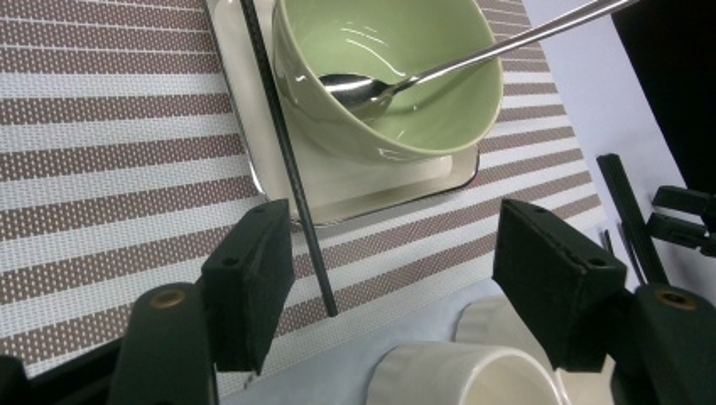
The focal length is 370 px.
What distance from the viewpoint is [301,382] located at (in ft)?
0.56

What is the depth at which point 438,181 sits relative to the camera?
236mm

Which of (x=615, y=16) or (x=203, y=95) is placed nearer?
(x=203, y=95)

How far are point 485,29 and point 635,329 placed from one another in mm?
180

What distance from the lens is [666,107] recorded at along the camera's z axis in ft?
1.60

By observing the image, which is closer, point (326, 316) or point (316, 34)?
point (326, 316)

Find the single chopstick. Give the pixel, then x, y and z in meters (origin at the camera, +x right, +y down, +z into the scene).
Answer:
(287, 159), at (-0.033, -0.020, 0.170)

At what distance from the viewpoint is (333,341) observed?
18.2 centimetres

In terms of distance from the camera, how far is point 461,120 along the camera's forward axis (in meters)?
0.20

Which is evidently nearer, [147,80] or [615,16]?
[147,80]

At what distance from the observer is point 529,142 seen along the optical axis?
307mm

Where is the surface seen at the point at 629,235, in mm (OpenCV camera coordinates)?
(256, 31, 344)

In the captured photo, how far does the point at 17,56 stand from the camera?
0.489 ft

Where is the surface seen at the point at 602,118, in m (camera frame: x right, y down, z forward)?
(0.256, -0.088, 0.383)

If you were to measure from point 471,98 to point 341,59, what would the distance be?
3.09 inches

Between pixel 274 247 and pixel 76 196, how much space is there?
11.2cm

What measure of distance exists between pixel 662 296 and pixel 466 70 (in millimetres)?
169

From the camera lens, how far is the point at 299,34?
19.5 cm
